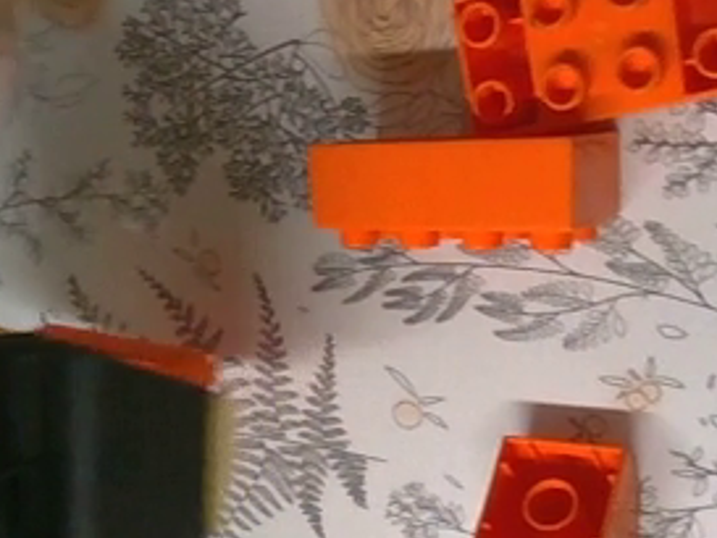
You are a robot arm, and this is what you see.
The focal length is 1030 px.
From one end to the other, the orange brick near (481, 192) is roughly 2.7 inches.
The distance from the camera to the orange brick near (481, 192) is 8.5 inches.
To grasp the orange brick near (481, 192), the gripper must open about 0.9 inches.
